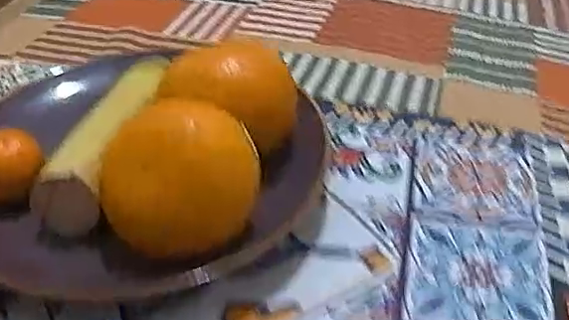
<question>To bring the purple plate near (9,247) to the big orange near (180,172), should the robot move it toward the left or the right side of the image? Answer in JSON.</question>
<answer>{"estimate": "right"}</answer>
<question>Would the robot find the big orange near (180,172) too wide for its fingers, which open to 100 millimeters? Answer in JSON.</question>
<answer>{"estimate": false}</answer>
<question>What vertical direction in the picture is the purple plate near (9,247) from the big orange near (180,172), up or down? Answer in JSON.</question>
<answer>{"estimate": "down"}</answer>
